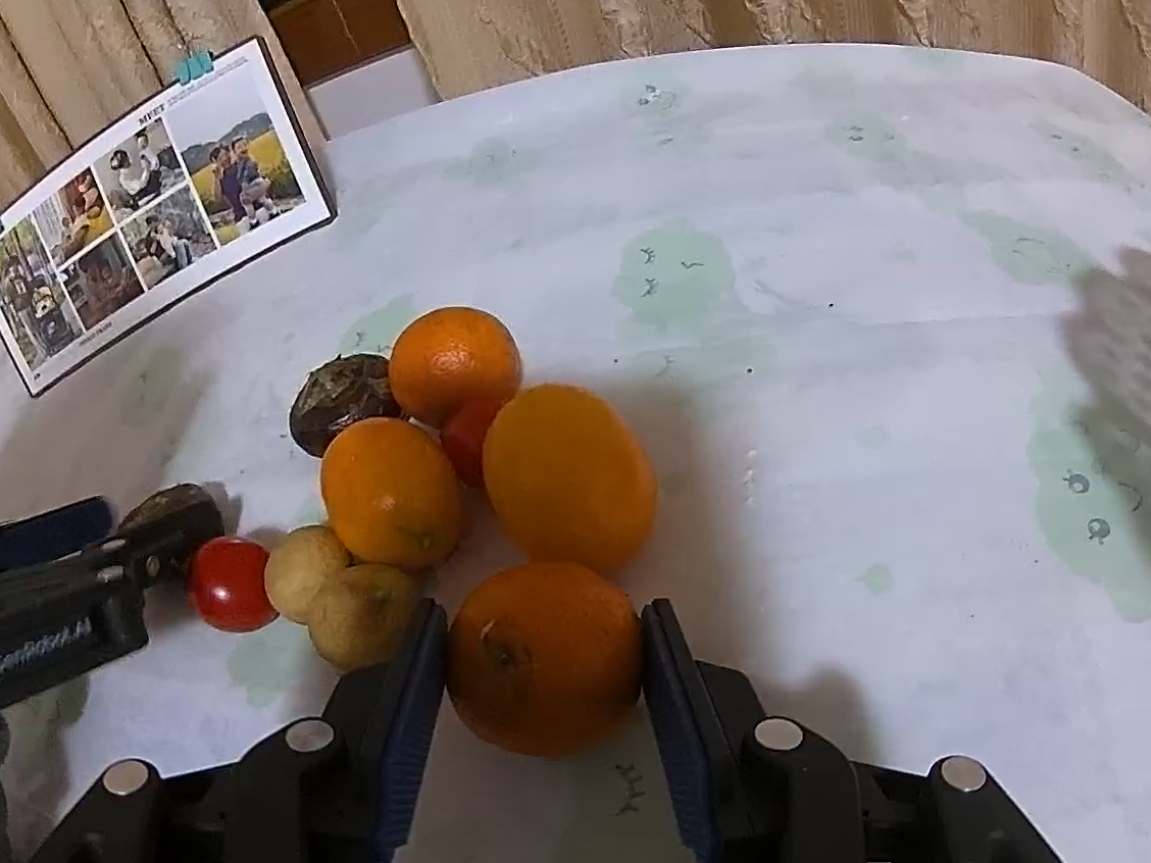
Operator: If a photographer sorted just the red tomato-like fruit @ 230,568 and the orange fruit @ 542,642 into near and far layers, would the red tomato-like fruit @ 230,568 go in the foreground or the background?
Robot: The background
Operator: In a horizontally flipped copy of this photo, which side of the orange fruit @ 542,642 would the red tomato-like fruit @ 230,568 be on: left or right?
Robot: Right
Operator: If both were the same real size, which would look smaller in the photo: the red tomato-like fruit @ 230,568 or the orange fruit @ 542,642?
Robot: The red tomato-like fruit
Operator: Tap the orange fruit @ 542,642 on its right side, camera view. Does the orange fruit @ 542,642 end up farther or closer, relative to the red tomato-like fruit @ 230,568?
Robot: Closer
